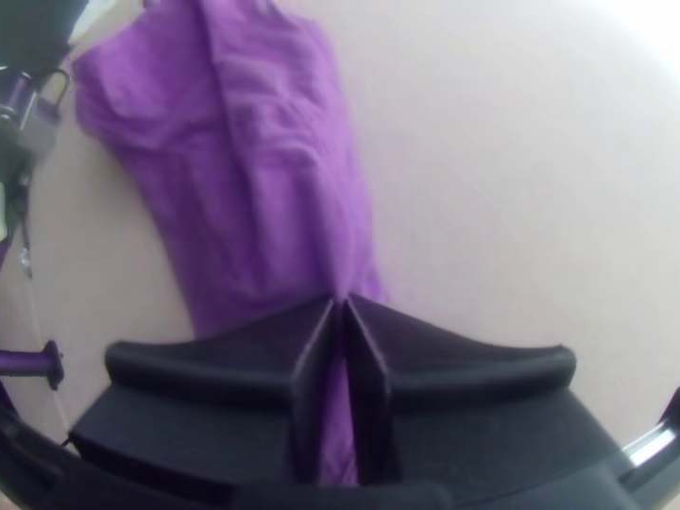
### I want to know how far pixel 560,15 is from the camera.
Estimated at 16.1 centimeters.

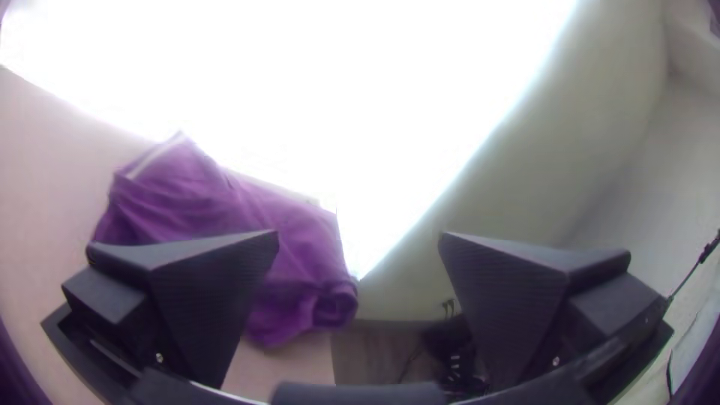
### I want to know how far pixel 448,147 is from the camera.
Estimated at 56.5 centimeters.

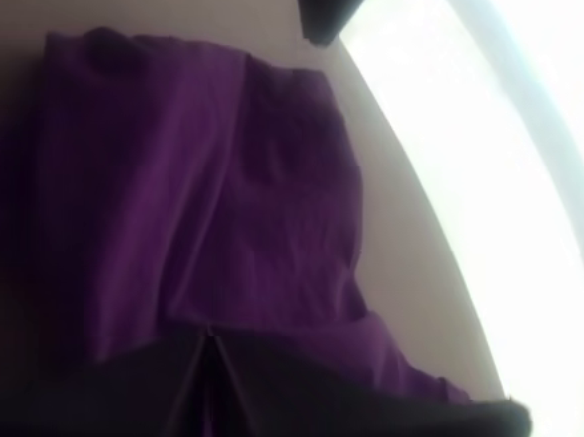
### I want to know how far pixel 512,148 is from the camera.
Estimated at 54.7 centimeters.

